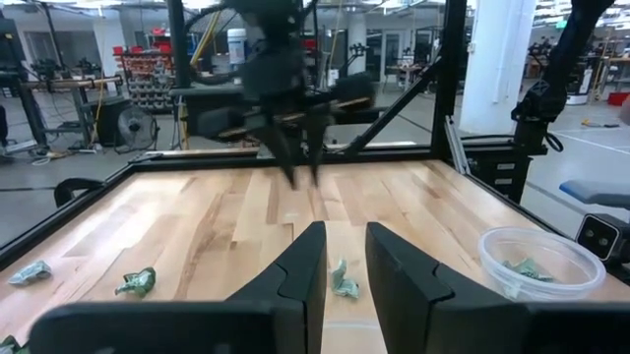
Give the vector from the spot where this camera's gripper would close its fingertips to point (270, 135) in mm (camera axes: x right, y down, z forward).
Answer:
(-58, -64, 213)

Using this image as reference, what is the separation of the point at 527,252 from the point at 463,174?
12.59 inches

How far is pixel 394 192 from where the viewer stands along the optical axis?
592 mm

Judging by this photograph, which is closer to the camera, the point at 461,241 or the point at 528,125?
the point at 461,241

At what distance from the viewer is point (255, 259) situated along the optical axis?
1.324 feet

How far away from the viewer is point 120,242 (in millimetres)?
447

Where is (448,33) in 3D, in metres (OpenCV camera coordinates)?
(0.285, -0.319, 0.692)

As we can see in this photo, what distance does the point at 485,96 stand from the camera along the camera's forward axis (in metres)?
3.341

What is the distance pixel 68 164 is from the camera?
299.9 centimetres

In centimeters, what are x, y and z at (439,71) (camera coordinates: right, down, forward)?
(27.7, -24.8, 72.3)

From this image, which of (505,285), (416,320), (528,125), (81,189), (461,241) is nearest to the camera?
(416,320)

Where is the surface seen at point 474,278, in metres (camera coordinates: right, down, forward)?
(0.180, 0.114, 0.363)

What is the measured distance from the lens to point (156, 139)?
11.258ft

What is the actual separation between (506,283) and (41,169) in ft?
12.358

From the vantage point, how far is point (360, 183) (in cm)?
63.0

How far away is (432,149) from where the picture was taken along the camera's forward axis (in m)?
0.767

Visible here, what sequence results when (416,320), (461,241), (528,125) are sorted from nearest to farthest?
(416,320)
(461,241)
(528,125)

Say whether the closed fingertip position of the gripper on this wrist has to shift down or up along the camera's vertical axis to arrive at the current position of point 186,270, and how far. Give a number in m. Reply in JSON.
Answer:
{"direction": "down", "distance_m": 0.092}

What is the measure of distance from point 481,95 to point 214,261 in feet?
11.914

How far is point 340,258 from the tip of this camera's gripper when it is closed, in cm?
30.6

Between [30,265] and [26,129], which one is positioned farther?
[26,129]

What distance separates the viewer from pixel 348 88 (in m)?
0.322

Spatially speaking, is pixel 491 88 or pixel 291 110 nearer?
pixel 291 110

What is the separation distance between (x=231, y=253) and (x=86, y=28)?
4606mm

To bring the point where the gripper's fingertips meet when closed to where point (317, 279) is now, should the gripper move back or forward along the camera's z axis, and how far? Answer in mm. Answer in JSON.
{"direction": "back", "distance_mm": 43}

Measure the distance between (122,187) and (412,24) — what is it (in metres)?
4.110

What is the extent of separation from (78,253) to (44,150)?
12.415ft
